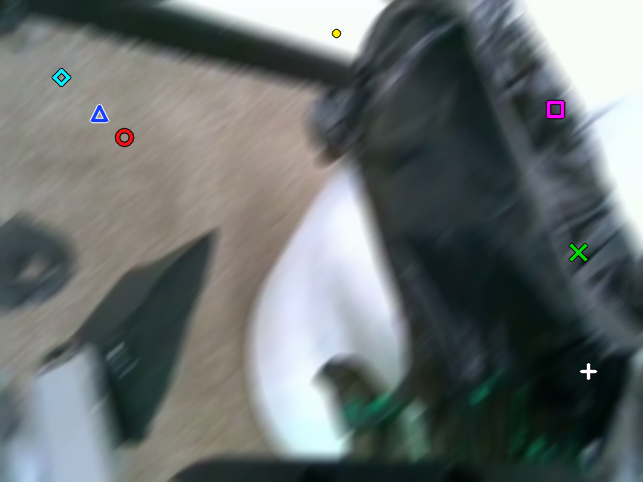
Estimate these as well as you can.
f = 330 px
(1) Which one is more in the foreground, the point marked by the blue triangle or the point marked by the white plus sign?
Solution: The point marked by the white plus sign
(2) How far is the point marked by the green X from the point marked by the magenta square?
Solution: 3.6in
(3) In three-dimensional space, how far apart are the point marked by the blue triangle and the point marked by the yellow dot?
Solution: 12.4in
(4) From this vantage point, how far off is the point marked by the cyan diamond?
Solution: 13.5in
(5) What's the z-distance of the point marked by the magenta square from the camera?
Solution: 10.2in
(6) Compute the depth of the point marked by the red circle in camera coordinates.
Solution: 14.3in
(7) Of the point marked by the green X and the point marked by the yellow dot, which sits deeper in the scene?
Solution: The point marked by the yellow dot
